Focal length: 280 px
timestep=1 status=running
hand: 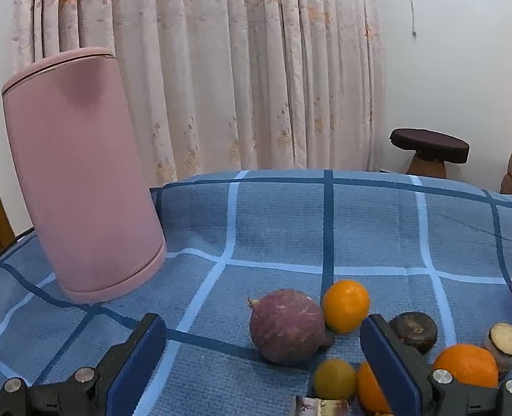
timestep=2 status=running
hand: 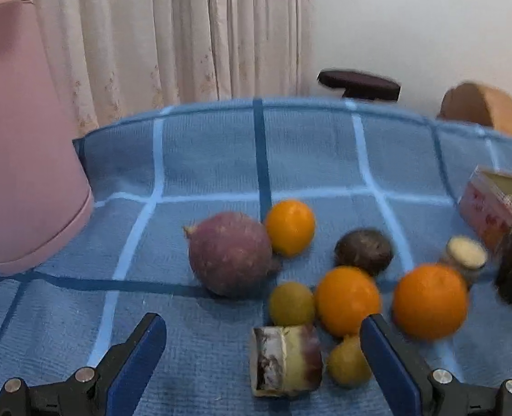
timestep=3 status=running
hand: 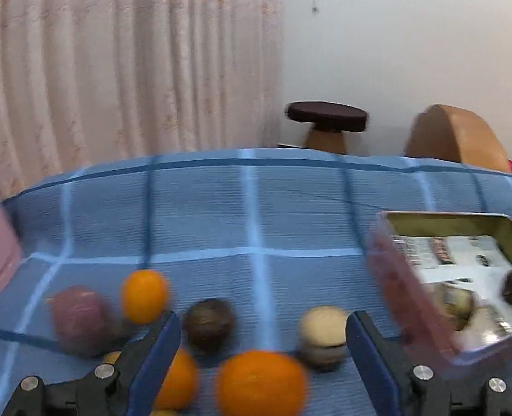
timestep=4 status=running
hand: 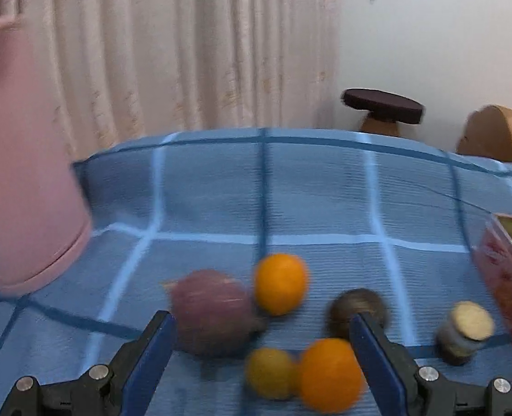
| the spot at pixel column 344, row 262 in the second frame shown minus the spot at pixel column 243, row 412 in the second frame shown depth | 6 cm |
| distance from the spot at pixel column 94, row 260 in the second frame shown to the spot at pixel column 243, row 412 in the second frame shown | 15 cm |
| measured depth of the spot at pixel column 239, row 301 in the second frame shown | 16 cm |
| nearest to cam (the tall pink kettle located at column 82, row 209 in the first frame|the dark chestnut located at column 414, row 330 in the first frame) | the dark chestnut |
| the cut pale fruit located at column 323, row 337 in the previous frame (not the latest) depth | 14 cm |
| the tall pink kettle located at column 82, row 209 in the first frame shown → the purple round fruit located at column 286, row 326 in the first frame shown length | 19 cm |
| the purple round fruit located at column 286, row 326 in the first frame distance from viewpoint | 15 cm |
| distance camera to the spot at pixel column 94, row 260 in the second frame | 19 cm |
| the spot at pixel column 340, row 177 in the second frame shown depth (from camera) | 26 cm |
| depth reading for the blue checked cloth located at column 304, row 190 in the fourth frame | 25 cm |
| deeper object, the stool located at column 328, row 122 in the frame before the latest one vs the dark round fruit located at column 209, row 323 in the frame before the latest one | the stool |
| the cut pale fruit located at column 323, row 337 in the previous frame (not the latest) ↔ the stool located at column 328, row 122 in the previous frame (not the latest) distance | 190 cm |
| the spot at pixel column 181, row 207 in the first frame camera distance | 33 cm |
